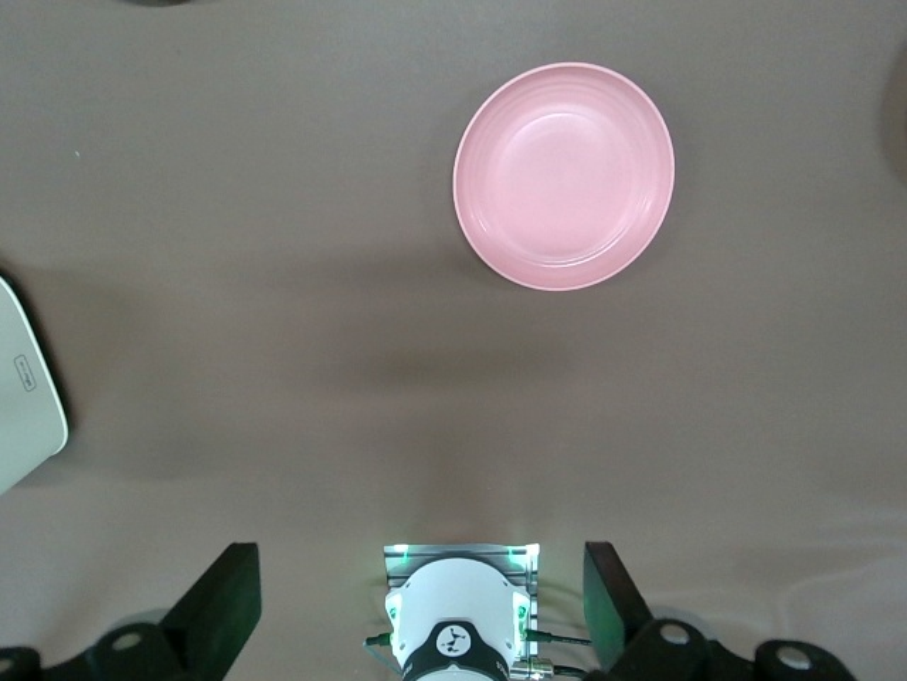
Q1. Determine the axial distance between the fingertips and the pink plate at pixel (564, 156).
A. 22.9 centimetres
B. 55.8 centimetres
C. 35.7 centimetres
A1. C

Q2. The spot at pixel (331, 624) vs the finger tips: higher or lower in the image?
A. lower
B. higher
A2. A

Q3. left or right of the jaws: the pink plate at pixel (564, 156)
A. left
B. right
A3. B

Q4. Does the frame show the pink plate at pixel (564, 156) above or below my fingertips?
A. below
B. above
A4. B

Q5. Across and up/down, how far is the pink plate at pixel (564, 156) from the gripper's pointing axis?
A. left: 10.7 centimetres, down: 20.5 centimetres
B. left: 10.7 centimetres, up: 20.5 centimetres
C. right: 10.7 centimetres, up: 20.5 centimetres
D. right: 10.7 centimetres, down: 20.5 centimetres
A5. C

